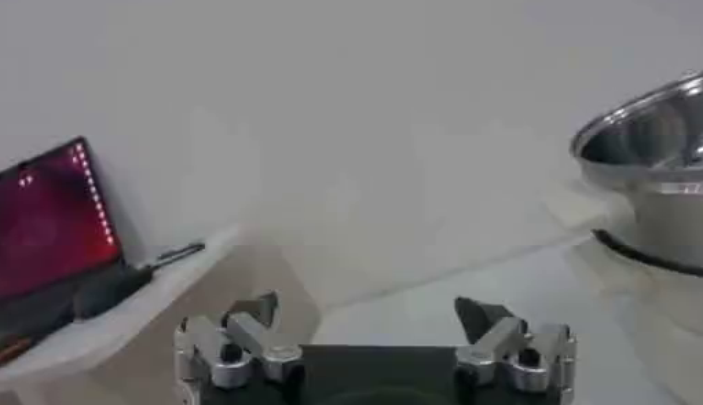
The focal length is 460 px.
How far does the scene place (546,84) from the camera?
66.3cm

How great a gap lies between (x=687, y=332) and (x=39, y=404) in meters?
1.265

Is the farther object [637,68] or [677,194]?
[637,68]

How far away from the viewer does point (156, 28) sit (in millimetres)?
777

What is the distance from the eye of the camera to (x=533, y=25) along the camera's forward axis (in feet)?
2.113

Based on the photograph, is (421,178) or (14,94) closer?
(421,178)

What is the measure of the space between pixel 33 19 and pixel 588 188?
96.7cm

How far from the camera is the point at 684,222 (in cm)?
28.1

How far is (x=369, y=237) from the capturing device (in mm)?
793

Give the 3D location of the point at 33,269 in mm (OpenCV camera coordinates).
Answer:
(-641, 135, 903)

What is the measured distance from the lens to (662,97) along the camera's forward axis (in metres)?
0.449

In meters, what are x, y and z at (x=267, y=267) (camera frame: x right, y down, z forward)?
(-0.158, 0.122, 0.852)

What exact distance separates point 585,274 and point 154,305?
0.470 m

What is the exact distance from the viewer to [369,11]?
0.690 metres

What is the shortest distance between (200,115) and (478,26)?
0.488m

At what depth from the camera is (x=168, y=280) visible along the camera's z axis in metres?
0.625

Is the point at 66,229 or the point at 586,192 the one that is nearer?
the point at 586,192
